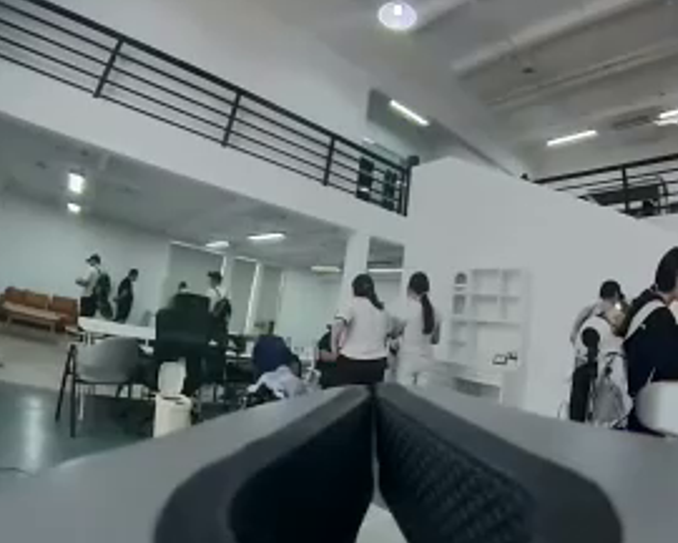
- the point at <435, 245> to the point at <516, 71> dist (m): 3.91
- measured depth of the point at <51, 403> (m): 2.85
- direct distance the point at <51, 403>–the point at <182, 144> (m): 2.73
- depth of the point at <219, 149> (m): 3.93
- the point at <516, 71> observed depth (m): 5.87
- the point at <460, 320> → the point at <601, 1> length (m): 5.13
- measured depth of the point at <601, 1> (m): 3.92
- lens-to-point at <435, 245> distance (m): 5.01
